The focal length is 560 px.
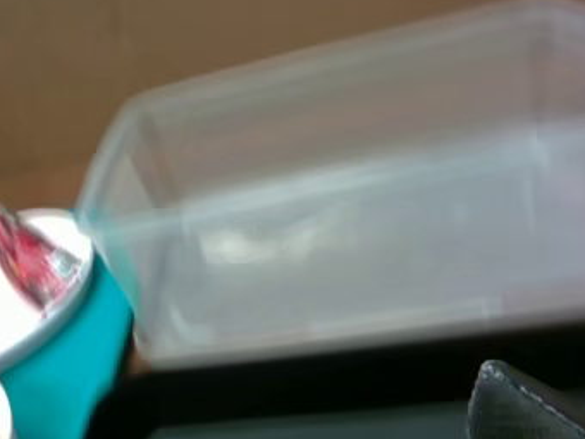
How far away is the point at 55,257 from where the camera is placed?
413 mm

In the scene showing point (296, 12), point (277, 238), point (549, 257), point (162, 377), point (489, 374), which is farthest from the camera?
point (296, 12)

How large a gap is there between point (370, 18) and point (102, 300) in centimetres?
37.9

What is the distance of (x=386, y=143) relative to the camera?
0.459 meters

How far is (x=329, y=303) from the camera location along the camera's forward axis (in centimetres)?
33.7

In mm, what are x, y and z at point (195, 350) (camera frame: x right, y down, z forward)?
(-58, 77, 331)

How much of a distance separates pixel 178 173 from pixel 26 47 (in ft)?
0.845

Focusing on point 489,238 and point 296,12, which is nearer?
point 489,238

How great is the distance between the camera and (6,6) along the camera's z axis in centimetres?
52.2

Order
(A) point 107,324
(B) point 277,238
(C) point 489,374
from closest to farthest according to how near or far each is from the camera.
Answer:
(C) point 489,374 < (B) point 277,238 < (A) point 107,324

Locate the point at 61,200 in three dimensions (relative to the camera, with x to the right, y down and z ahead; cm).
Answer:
(-23.6, -1.9, 54.2)

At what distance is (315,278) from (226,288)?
0.052 m

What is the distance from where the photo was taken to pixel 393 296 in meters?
0.328

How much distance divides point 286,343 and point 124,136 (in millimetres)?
179

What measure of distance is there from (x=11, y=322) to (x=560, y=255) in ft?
1.157

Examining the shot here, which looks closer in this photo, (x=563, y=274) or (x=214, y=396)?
(x=214, y=396)

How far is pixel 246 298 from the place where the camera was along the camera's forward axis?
0.337 meters

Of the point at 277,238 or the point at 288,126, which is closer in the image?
the point at 277,238

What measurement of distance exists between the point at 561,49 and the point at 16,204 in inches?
19.89

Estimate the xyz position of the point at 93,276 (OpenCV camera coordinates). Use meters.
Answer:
(-0.153, 0.044, 0.415)

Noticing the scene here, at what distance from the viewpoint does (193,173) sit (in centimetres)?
45.0

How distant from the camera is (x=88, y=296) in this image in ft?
1.306

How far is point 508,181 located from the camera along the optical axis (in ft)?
0.906
